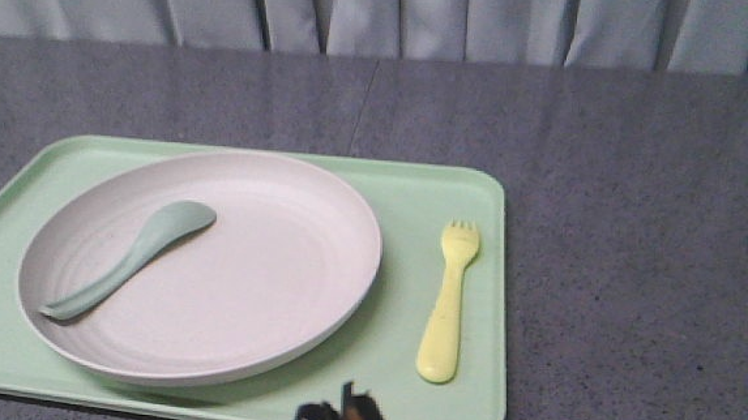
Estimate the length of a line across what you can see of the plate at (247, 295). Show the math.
True span ≈ 21.8 cm
Edges: (27, 319), (374, 220)
Apparent span = √((374 - 27)² + (319 - 220)²) = 361 px
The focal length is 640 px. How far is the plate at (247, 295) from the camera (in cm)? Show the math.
Distance = focal length · true span / apparent span = 640 · 21.8 / 361 = 38.6 cm
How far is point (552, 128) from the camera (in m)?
0.578
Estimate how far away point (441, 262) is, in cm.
43.5
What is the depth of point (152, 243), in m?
0.438
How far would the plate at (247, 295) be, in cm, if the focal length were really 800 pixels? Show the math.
Distance = focal length · true span / apparent span = 800 · 21.8 / 361 = 48.3 cm
